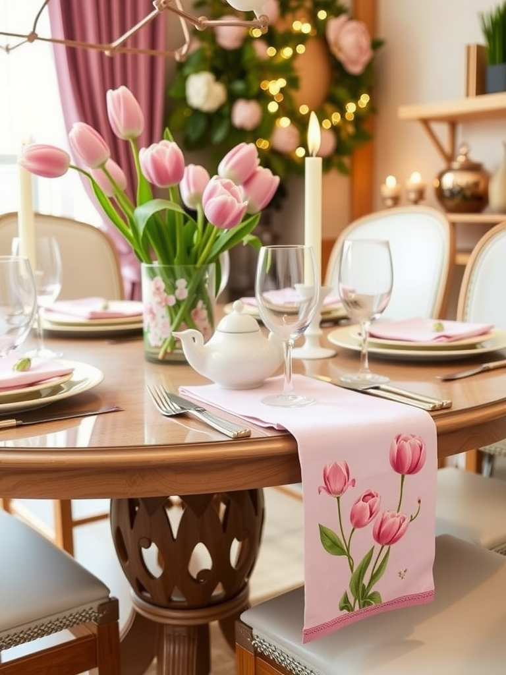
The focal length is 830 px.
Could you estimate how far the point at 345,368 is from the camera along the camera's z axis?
1380 mm

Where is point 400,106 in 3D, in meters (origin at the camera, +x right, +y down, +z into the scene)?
(0.70, -1.10, 3.92)

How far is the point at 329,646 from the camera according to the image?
1041 mm

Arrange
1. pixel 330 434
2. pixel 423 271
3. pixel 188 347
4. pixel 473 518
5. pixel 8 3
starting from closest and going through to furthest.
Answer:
pixel 330 434, pixel 188 347, pixel 473 518, pixel 423 271, pixel 8 3

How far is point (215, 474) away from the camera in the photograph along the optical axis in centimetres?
96

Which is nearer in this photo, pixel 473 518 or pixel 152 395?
pixel 152 395

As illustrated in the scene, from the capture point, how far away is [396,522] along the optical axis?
1.03 m

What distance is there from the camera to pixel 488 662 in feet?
3.28

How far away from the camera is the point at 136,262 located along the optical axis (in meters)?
3.49

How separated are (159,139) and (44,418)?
8.62 feet

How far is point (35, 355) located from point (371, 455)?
735mm

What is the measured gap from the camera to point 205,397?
115 cm

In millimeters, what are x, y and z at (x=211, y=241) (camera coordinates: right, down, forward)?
(-70, -161, 1391)

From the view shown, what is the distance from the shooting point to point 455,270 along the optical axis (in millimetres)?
3680

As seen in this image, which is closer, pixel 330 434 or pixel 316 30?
pixel 330 434

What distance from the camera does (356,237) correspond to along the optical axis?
2416 millimetres

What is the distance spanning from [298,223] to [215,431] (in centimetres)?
318

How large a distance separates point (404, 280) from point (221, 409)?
1.31 m

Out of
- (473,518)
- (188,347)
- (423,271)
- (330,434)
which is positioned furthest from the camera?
(423,271)

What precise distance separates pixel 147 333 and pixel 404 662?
69 cm

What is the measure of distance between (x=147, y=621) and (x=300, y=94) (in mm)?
2716

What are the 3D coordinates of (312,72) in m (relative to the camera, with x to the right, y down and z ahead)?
(0.28, -1.23, 3.82)

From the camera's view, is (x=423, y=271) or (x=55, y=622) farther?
(x=423, y=271)
